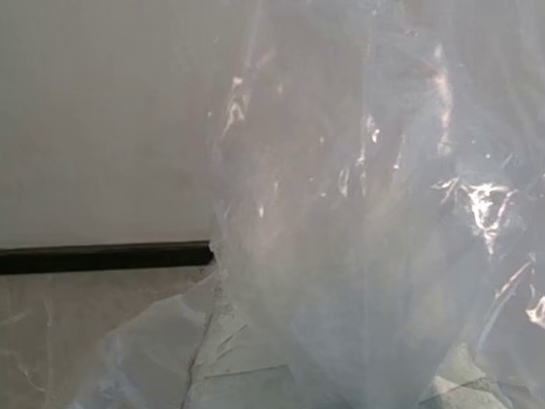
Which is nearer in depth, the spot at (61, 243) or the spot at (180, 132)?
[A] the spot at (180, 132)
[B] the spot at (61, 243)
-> [A]
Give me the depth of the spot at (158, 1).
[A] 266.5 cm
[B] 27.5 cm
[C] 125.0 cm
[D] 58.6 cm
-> [D]
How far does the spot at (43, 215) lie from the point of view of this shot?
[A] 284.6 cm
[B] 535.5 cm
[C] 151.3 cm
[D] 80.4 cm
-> [D]
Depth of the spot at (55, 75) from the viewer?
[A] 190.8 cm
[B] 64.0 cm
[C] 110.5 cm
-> [B]
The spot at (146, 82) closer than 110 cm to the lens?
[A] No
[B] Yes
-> [B]
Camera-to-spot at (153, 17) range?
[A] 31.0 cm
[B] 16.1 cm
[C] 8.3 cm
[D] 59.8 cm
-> [D]
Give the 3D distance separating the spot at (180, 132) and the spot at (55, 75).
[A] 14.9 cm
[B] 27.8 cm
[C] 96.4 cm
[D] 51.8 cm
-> [A]
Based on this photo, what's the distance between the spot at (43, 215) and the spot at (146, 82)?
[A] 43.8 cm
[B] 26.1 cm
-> [B]
